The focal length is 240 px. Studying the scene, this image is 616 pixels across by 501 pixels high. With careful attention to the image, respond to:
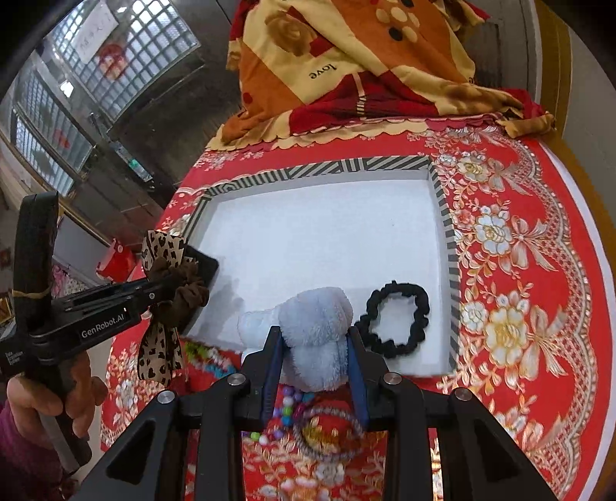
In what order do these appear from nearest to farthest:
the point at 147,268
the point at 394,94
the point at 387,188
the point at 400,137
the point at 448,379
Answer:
the point at 448,379 < the point at 147,268 < the point at 387,188 < the point at 400,137 < the point at 394,94

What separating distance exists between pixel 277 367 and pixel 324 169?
0.825 ft

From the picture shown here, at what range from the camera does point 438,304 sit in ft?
0.612

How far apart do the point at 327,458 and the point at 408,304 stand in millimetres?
153

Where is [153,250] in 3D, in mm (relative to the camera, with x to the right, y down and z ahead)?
(-147, -22, 186)

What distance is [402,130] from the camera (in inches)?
12.28

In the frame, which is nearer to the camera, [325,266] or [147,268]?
[147,268]

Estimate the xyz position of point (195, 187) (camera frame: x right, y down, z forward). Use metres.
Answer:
(-0.247, -0.185, 0.442)

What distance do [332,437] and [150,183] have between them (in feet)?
4.495

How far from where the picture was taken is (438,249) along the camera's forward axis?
0.209 meters

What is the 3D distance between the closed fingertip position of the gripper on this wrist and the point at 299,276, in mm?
123

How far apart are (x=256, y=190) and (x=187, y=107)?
0.681 m

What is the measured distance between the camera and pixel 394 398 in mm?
65

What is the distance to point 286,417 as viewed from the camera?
0.573 feet

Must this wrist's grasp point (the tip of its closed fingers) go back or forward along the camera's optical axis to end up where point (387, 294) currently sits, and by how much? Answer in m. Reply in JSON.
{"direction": "forward", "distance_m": 0.070}

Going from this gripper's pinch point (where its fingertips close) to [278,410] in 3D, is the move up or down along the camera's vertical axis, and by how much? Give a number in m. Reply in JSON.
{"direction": "down", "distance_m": 0.085}

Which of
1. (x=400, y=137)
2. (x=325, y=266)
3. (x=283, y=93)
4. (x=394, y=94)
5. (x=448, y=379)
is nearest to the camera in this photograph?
(x=448, y=379)

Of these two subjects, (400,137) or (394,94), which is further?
(394,94)

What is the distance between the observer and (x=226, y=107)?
631 mm

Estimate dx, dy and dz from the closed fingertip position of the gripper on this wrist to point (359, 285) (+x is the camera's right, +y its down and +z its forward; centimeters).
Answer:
(4.5, -2.5, 9.1)

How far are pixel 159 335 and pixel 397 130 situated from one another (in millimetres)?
421

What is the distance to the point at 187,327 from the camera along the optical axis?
0.879ft

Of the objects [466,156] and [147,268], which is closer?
[147,268]

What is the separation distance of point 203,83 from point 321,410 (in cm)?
90.4

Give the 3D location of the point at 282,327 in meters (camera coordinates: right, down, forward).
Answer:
(-0.014, 0.026, 0.112)

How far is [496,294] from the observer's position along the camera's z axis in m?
0.170

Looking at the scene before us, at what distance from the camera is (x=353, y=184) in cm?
28.2
